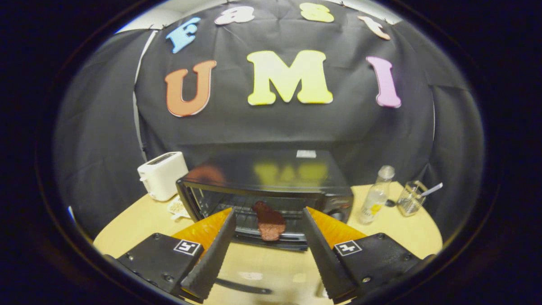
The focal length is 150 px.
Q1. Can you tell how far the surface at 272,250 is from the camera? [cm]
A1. Maybe 25.9 centimetres.

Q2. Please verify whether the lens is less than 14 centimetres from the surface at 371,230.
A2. no

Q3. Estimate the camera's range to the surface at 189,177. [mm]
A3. That's 252 millimetres.

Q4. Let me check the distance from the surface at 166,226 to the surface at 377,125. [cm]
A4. Around 92.7 centimetres, point to point.

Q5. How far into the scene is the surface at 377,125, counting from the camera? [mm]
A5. Around 509 millimetres.

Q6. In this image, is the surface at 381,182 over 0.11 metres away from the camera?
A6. yes

